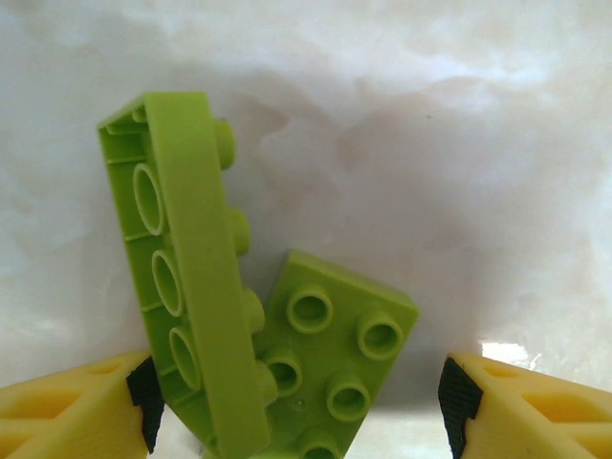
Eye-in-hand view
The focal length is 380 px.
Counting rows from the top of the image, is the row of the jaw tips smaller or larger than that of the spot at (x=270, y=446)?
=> smaller
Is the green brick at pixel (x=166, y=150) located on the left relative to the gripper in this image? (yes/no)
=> yes
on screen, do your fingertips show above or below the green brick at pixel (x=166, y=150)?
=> below
